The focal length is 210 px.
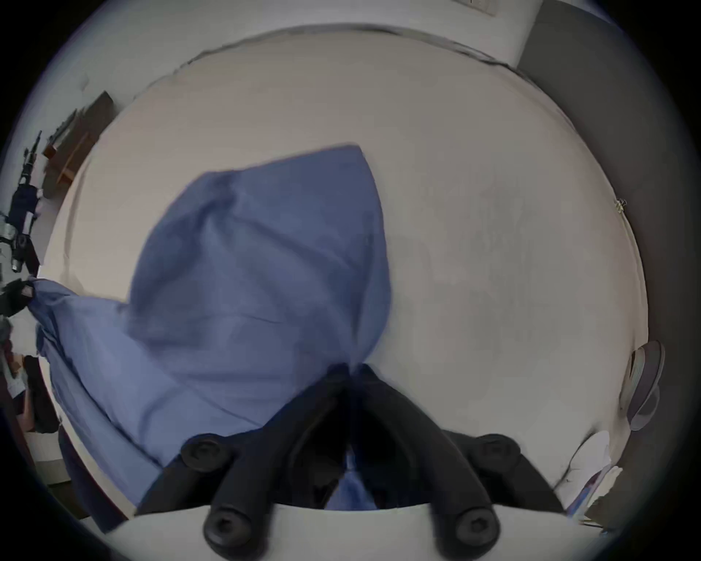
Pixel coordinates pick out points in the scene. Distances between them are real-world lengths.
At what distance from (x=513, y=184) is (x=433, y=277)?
5.70 inches

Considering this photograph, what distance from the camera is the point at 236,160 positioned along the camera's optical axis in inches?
6.40

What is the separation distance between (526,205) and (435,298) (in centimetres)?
14.5

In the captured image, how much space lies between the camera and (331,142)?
164 mm

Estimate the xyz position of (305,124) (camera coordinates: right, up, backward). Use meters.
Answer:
(-0.046, 0.160, -0.171)

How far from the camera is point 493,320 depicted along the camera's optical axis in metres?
0.128

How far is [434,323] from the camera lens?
0.424ft

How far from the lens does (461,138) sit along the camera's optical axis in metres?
0.166

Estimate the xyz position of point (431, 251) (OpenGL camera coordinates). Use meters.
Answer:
(0.057, 0.021, -0.139)

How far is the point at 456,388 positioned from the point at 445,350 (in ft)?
0.097

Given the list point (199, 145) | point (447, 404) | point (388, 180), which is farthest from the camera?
point (199, 145)

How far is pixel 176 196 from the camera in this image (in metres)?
0.154

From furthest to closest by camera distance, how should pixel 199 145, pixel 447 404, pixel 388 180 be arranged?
pixel 199 145 → pixel 388 180 → pixel 447 404

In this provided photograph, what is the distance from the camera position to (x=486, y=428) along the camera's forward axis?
0.110 meters

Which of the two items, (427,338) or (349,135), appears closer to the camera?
(427,338)

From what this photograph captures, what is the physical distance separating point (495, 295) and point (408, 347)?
77mm

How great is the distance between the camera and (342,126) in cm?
16.8

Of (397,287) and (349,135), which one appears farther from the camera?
(349,135)

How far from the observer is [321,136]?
0.544ft

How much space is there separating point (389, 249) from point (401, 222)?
0.075 feet

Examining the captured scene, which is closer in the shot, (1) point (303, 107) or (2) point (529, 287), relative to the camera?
(2) point (529, 287)

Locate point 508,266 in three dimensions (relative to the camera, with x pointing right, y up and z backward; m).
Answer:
(0.125, 0.012, -0.133)

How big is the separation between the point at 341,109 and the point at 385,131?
0.062 meters
